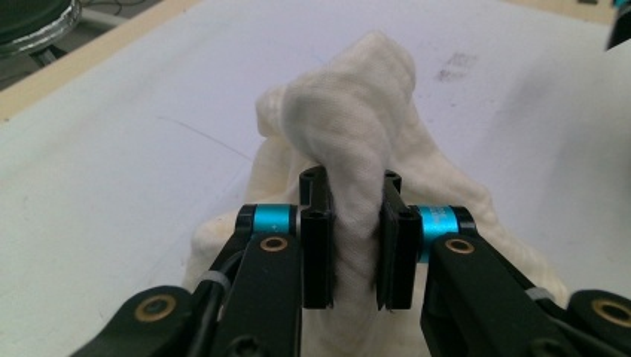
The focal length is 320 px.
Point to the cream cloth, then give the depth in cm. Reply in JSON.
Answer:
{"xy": [357, 127], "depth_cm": 10.4}

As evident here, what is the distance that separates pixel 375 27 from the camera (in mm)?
336

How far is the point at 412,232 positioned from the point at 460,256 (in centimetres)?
1.3

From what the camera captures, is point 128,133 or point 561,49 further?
point 561,49

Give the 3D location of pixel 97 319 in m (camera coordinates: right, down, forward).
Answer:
(-0.119, 0.076, 0.174)

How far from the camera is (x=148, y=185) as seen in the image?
22.6 cm

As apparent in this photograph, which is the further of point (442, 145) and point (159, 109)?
point (159, 109)

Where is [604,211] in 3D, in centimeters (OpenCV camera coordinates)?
(18.5, 2.1, 20.5)

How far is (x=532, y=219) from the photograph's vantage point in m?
0.203

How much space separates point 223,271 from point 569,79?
0.337 m

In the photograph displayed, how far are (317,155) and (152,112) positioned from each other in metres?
0.215

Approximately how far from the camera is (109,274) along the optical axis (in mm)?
189

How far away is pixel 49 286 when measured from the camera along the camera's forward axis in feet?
0.610

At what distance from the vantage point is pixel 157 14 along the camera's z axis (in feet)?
1.193

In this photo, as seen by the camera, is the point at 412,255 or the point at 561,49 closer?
the point at 412,255

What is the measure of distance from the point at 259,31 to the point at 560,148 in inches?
11.43

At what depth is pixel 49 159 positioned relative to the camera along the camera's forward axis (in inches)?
9.52

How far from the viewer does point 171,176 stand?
0.754 ft
